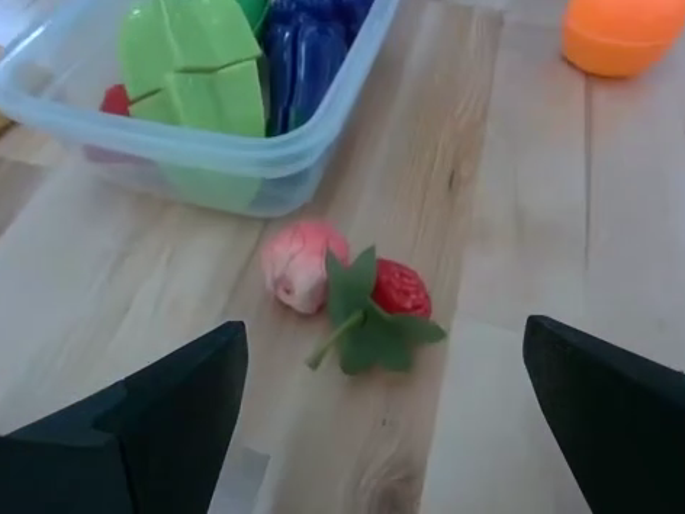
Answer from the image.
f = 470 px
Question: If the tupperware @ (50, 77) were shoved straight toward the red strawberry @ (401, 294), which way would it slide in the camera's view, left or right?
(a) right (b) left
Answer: a

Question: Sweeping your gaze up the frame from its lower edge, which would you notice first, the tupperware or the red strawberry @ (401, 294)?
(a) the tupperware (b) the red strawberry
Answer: b

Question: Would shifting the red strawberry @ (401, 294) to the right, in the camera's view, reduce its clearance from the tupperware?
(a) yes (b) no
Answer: b

